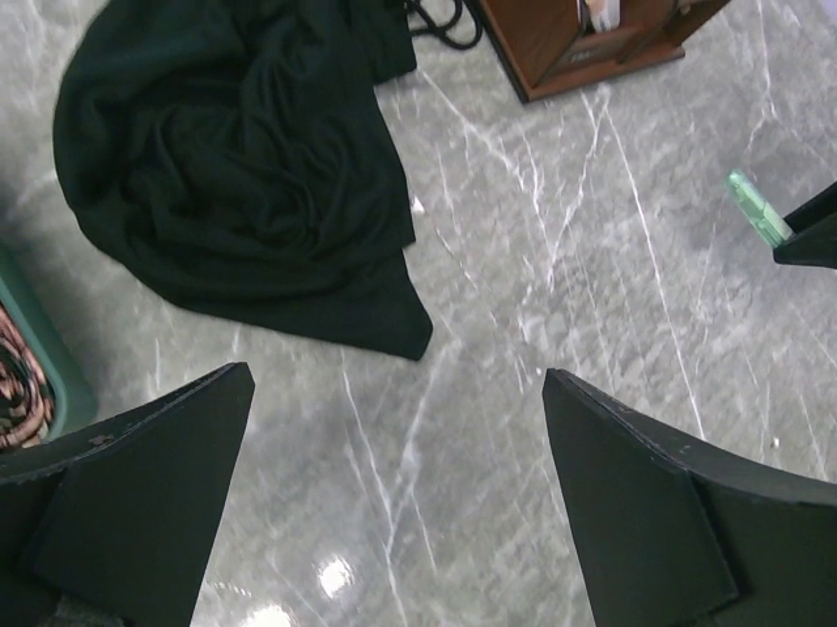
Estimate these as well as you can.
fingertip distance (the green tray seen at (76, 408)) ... 19.9 centimeters
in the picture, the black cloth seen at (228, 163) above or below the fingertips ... above
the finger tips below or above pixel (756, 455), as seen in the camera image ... above
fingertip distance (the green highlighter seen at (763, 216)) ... 35.7 centimeters
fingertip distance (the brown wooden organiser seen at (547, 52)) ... 35.4 centimeters
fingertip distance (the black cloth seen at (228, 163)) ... 22.8 centimeters
